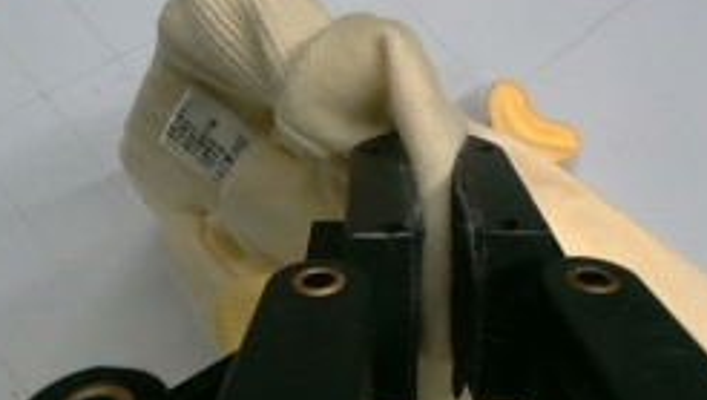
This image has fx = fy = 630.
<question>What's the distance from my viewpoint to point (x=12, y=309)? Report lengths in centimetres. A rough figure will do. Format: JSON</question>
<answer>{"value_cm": 20}</answer>
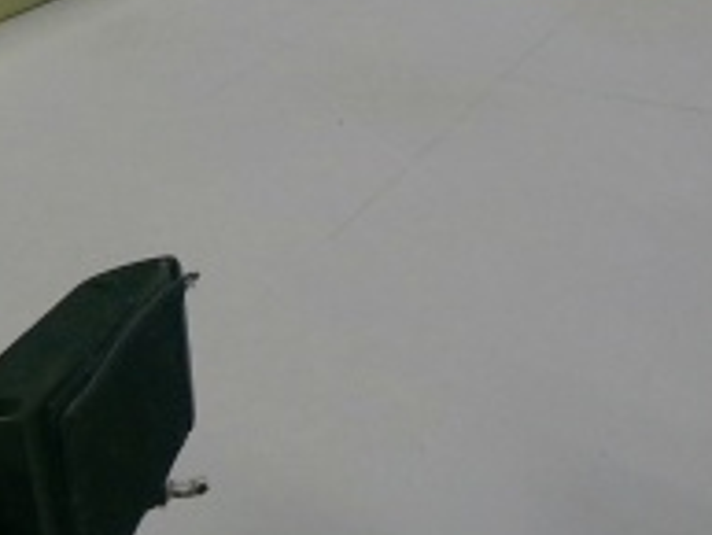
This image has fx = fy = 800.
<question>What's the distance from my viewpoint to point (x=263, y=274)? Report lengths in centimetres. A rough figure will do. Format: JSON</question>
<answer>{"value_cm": 26}</answer>
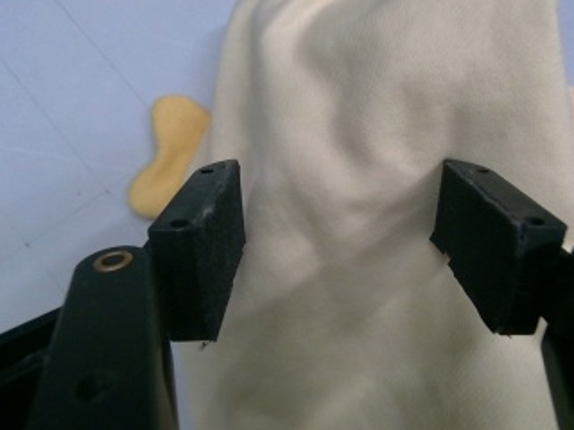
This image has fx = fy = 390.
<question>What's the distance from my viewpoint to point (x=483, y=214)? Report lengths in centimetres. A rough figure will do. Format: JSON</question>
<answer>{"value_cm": 8}</answer>
